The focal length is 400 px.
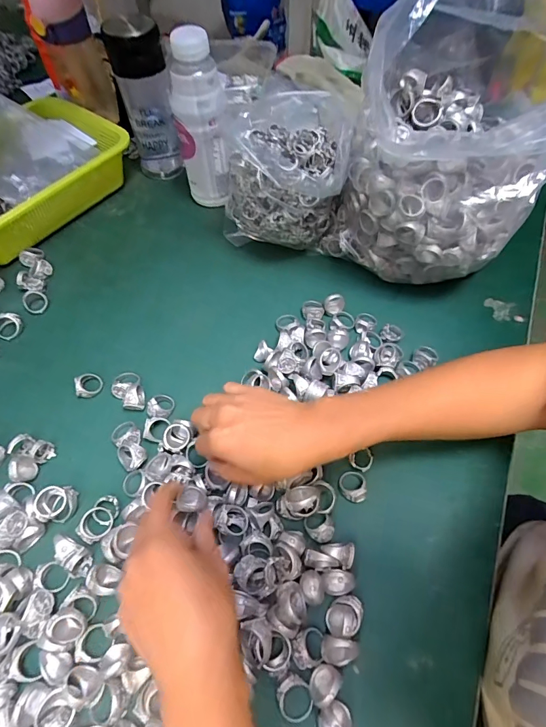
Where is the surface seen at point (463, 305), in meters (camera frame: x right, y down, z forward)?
(0.228, -0.069, 0.480)

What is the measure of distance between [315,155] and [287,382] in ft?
0.79

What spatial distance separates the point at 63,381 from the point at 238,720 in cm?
35.6

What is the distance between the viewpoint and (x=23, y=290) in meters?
0.50

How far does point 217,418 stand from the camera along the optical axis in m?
0.31

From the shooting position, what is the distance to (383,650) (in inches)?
12.05

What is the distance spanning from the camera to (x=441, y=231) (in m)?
0.40

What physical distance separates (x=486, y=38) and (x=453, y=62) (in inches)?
1.69

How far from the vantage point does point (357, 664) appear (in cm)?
30.1

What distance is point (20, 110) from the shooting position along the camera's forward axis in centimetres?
55.8

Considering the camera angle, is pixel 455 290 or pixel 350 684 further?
pixel 455 290

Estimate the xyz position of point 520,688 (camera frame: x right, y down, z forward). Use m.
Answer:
(0.133, 0.175, 0.217)

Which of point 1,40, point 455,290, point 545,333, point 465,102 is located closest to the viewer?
point 465,102

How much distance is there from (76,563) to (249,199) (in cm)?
39.5

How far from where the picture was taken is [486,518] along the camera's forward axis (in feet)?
1.16

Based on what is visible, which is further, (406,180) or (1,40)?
(1,40)

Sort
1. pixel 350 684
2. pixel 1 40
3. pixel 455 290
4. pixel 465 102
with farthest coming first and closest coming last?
1. pixel 1 40
2. pixel 455 290
3. pixel 465 102
4. pixel 350 684

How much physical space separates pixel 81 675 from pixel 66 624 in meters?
0.04

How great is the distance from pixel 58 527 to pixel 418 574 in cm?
31.3

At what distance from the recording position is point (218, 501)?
1.141ft

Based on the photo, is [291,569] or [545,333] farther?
[545,333]

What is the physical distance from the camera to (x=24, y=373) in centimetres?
44.3

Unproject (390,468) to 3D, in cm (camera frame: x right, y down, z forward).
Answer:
(11.0, 9.8, 37.5)
